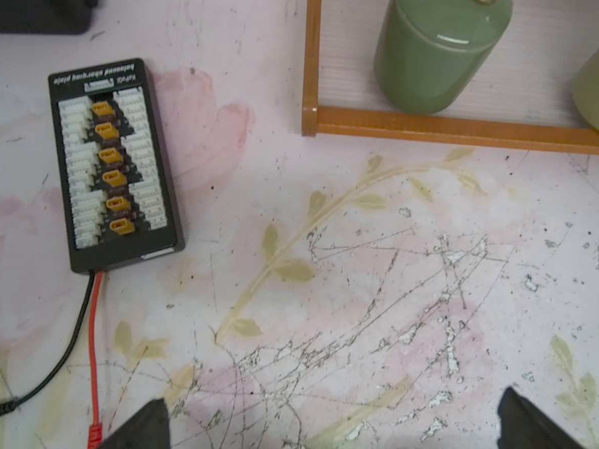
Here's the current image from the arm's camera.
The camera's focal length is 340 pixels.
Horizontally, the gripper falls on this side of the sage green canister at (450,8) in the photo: left
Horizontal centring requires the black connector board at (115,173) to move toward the right.
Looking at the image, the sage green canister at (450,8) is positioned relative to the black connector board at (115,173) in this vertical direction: up.
